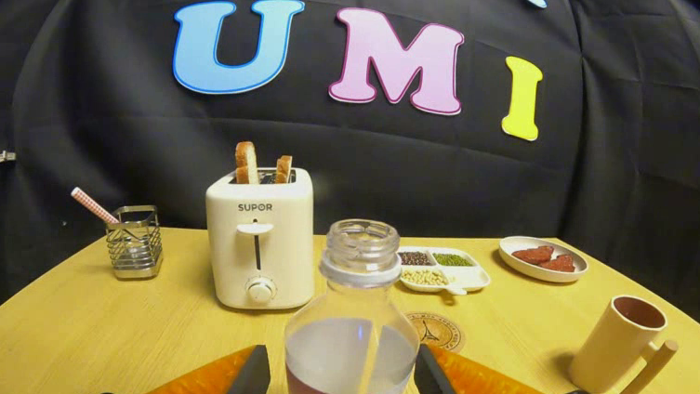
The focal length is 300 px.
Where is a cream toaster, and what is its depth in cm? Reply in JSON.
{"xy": [256, 212], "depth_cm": 29.7}
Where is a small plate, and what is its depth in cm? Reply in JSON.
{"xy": [512, 244], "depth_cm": 61.7}
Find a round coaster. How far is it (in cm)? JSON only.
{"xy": [438, 331], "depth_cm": 32.7}
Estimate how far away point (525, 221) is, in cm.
92.7
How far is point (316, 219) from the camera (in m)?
0.725
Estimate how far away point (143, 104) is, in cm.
52.5
